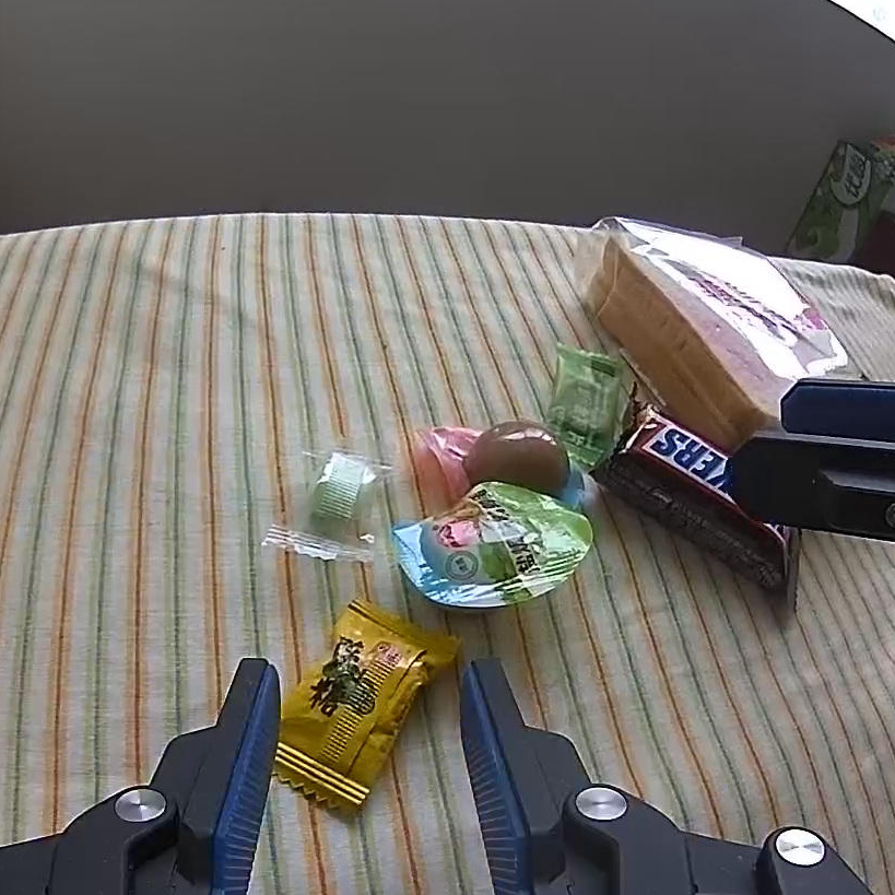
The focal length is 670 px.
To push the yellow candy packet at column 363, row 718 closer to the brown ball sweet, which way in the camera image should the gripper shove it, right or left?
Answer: right
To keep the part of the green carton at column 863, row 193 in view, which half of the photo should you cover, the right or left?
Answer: left
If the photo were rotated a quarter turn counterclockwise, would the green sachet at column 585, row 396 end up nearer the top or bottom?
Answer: top
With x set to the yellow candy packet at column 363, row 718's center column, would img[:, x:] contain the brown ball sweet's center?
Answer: yes
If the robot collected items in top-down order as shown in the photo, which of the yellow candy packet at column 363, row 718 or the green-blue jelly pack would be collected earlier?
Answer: the green-blue jelly pack
